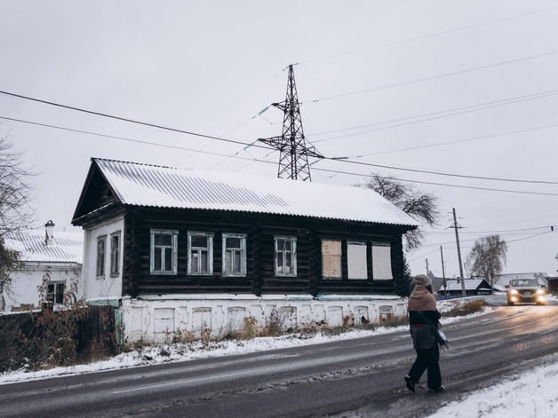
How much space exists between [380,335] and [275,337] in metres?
3.77

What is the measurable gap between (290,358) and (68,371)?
528 centimetres

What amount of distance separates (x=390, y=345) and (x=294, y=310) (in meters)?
7.91

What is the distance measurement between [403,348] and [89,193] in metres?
15.3

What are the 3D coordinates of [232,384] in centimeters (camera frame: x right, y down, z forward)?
(-80, 303, 912)

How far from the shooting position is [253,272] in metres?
21.2

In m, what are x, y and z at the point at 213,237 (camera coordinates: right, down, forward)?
(-2.54, 1.11, 20.61)

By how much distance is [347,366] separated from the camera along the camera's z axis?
10.7m

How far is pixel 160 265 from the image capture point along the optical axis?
63.5 feet

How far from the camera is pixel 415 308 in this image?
26.9 ft

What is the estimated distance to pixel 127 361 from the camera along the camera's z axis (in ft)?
45.4

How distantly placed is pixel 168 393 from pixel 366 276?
1727 cm

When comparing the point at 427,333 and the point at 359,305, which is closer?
the point at 427,333

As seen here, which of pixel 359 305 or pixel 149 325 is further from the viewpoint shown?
pixel 359 305

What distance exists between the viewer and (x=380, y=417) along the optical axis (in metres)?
6.77

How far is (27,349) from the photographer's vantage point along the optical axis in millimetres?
15131

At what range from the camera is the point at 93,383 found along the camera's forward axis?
398 inches

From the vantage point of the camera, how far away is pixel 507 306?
111 feet

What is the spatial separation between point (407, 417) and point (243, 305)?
1404 cm

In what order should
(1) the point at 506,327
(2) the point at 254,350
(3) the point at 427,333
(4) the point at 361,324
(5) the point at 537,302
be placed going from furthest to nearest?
(5) the point at 537,302 → (4) the point at 361,324 → (1) the point at 506,327 → (2) the point at 254,350 → (3) the point at 427,333

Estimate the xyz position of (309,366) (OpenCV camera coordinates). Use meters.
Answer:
(0.63, 3.25, 10.89)

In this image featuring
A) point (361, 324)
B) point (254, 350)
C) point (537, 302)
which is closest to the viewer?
point (254, 350)

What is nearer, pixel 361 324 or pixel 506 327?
pixel 506 327
